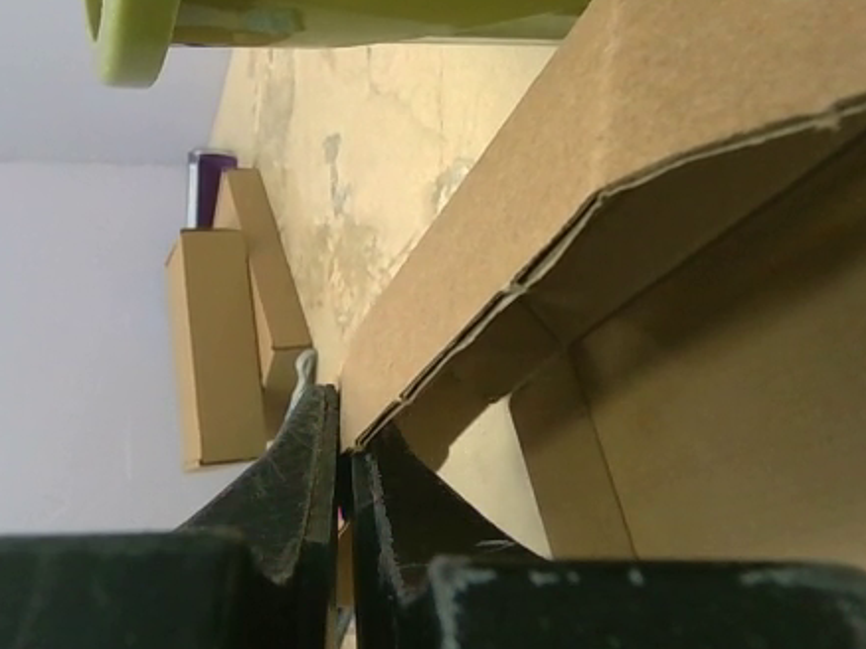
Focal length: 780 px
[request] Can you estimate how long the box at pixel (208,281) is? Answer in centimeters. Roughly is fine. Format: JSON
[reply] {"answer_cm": 18}
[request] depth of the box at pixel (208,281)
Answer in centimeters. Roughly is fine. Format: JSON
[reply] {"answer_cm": 60}
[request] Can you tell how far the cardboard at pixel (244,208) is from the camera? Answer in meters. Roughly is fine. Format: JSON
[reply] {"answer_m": 0.65}
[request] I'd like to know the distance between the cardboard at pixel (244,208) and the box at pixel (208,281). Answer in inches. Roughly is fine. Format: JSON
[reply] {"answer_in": 3}
